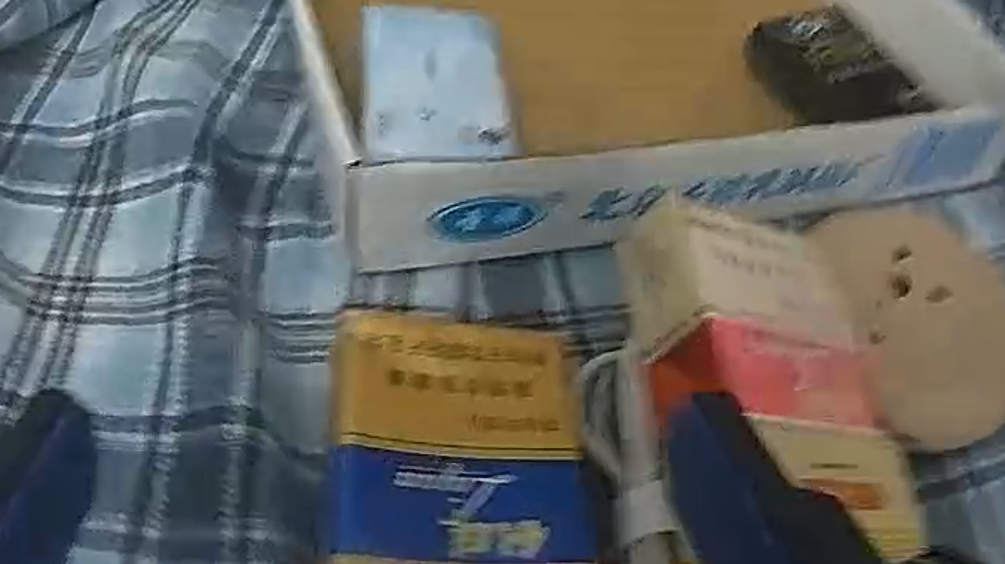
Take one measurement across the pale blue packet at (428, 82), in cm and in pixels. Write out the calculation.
Physical span ≈ 4.2 cm
Edge pixels: (364, 83), (504, 81)
Apparent span = √((504 − 364)² + (83 − 81)²) = 140 px
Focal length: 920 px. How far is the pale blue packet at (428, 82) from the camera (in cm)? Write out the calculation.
Distance from the camera = focal length × physical span ÷ apparent span = 920 × 4.2 ÷ 140 = 27.6 cm
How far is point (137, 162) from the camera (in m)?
0.265
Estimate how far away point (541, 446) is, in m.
0.186
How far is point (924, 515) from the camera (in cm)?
19.0
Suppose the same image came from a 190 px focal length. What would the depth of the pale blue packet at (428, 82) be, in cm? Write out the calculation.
Distance from the camera = focal length × physical span ÷ apparent span = 190 × 4.2 ÷ 140 = 5.7 cm
